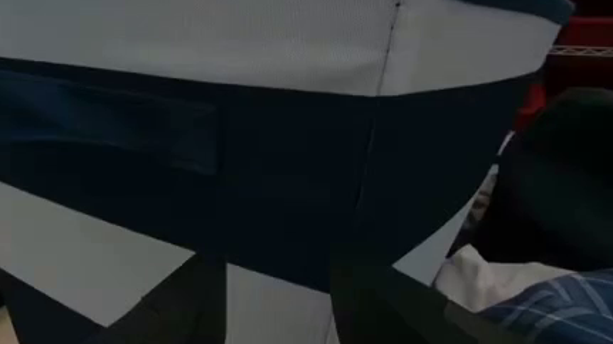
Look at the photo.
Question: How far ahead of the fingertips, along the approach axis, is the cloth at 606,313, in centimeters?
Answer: 5.7 centimeters

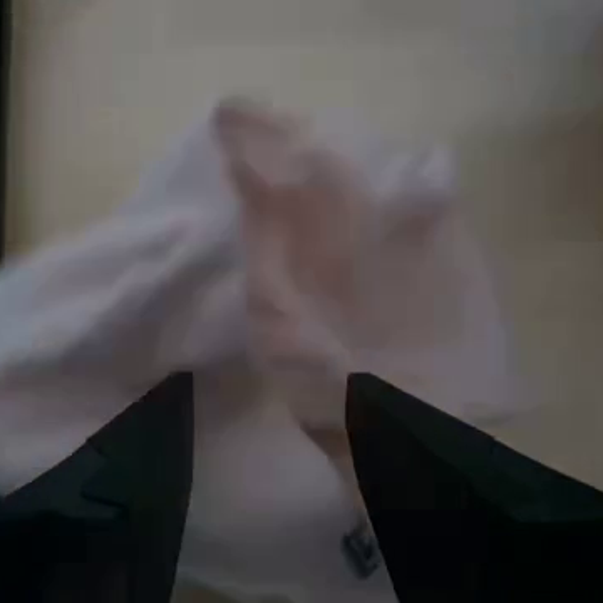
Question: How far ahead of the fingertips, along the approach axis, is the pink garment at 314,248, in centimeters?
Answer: 3.9 centimeters

